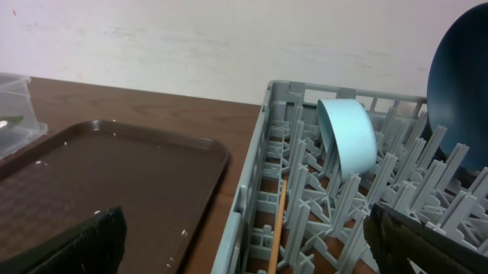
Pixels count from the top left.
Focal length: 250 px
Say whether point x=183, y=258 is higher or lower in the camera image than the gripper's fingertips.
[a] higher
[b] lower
b
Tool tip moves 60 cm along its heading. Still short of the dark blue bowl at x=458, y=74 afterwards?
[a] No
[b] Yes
a
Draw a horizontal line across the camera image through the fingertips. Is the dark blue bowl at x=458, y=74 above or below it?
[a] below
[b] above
b
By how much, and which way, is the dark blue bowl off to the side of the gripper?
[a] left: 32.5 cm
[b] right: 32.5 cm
b
